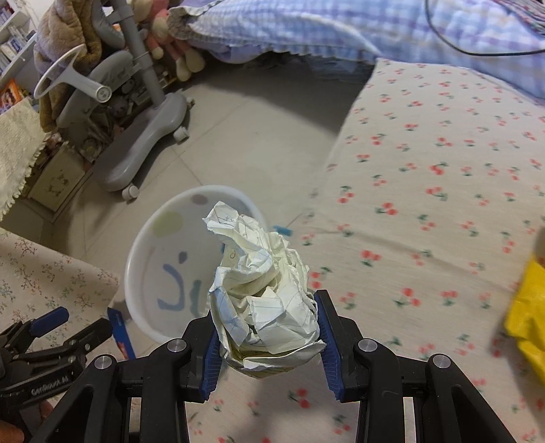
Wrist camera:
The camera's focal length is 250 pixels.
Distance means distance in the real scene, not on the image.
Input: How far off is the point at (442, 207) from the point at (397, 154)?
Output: 7.0 centimeters
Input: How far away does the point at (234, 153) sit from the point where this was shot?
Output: 81.4 centimeters
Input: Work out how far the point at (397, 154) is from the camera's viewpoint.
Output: 21.3 centimeters
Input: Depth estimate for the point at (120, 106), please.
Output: 121.1 centimeters
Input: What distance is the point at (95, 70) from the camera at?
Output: 59.9 centimeters
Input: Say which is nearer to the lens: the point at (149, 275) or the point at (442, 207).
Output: the point at (442, 207)
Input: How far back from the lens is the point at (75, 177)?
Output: 123.4 centimeters
